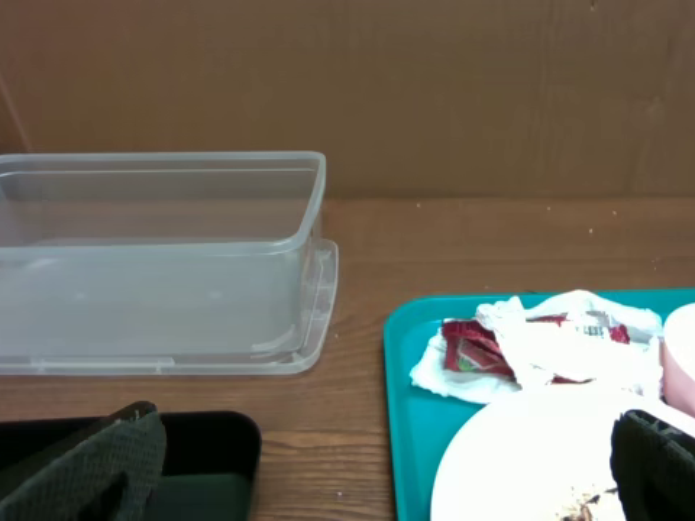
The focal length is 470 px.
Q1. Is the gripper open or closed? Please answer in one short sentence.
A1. The gripper is open.

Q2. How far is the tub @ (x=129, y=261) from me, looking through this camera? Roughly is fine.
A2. roughly 312 mm

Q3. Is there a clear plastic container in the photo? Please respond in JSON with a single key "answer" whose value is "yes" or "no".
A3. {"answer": "yes"}

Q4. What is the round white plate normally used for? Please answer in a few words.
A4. Serving or holding food.

